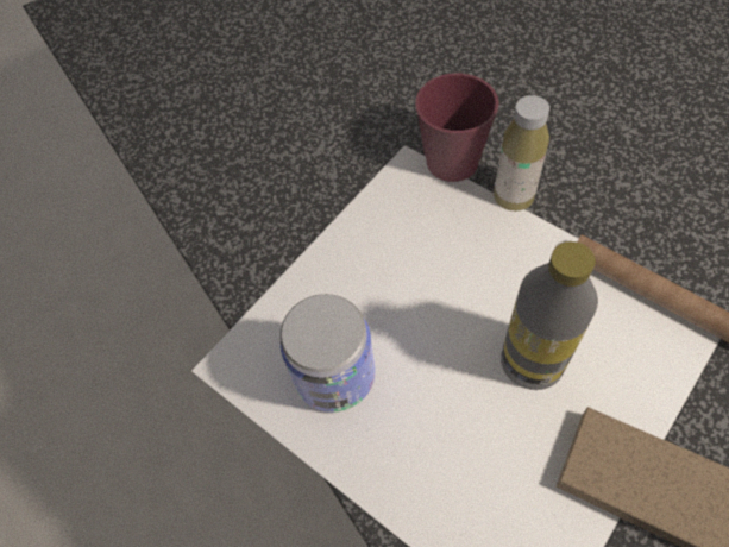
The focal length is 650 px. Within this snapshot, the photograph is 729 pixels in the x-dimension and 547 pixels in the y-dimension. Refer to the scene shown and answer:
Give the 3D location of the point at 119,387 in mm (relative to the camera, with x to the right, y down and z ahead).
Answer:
(-536, 248, 1421)

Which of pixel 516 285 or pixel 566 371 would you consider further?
pixel 516 285

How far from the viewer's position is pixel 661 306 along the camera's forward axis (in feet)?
2.03

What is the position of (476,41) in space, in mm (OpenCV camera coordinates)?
(144, -300, 836)

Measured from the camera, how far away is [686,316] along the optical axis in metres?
0.61

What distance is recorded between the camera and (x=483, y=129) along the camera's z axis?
644 mm

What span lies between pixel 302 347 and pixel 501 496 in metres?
0.21

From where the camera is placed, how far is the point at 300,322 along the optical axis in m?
0.54

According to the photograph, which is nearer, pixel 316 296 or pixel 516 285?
pixel 316 296

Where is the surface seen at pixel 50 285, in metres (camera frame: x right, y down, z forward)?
(-0.756, 0.030, 1.567)

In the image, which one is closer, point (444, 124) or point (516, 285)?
point (516, 285)

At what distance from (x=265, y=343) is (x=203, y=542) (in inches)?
30.89

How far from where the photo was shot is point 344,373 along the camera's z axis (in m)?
0.53

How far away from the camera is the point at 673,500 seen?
1.702 ft

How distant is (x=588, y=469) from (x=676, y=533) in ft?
0.26

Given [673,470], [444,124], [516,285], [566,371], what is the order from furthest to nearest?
[444,124] → [516,285] → [566,371] → [673,470]

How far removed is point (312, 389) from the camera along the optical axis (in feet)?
1.79

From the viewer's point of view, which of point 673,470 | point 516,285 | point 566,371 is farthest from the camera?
point 516,285

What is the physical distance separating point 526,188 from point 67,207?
1.39 meters

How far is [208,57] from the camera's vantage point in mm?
854

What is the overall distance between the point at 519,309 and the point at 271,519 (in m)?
0.93

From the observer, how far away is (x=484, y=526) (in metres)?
0.54

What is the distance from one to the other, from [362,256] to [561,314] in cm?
25.6
